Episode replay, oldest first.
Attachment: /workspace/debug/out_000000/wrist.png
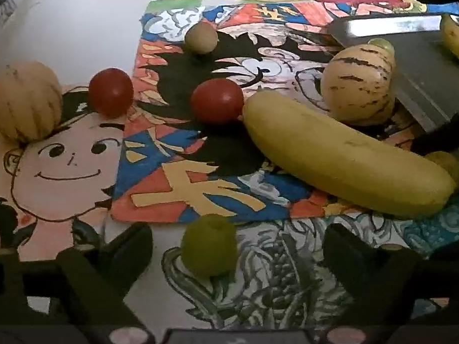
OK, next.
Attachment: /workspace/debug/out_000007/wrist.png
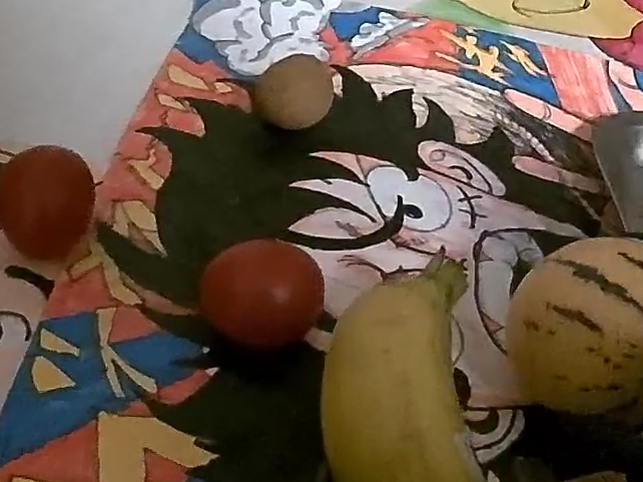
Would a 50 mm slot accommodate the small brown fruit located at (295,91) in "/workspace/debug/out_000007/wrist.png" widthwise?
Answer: yes
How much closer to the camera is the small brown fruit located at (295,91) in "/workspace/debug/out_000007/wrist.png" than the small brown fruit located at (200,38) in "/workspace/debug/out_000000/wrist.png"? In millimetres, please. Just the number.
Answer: 44
